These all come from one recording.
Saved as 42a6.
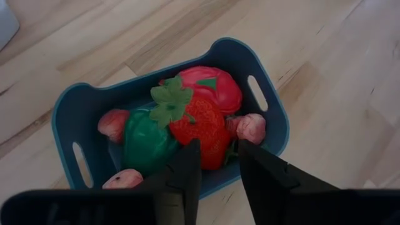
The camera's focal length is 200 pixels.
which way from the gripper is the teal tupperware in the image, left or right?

Right.

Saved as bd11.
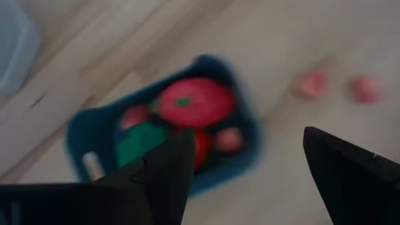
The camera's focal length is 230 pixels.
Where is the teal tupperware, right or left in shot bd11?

Left.

